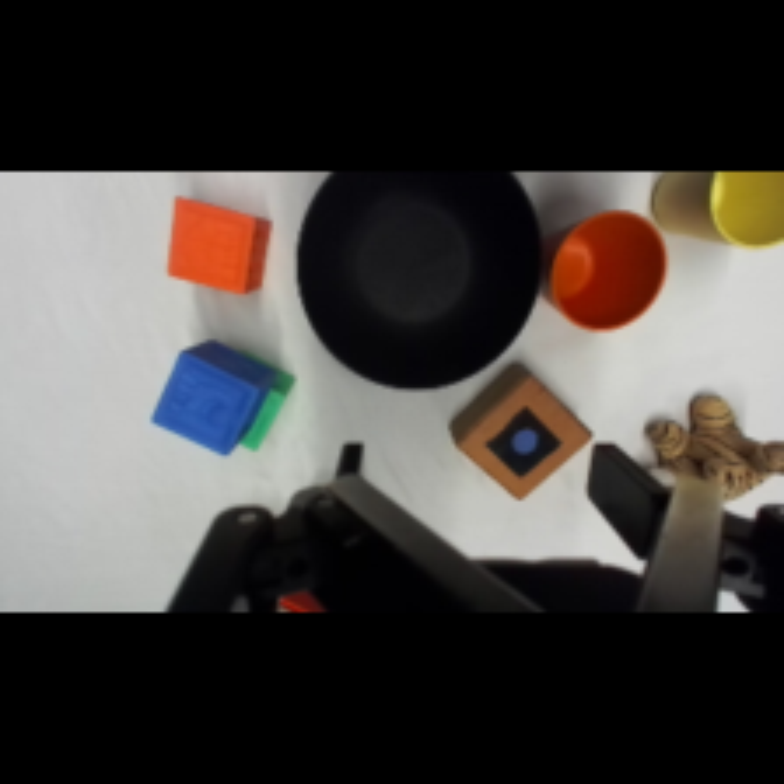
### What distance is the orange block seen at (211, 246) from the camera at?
30.0 cm

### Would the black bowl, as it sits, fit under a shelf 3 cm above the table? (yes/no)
no

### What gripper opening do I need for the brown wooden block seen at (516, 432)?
9.2 cm

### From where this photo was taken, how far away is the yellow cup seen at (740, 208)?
32.8 cm

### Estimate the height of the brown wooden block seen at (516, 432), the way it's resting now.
4.0 cm

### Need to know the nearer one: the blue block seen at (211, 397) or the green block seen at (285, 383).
the blue block

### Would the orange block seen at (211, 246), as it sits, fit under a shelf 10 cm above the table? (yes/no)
yes

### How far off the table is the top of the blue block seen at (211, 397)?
10.5 cm

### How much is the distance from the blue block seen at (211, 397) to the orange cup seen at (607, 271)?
31.7 cm

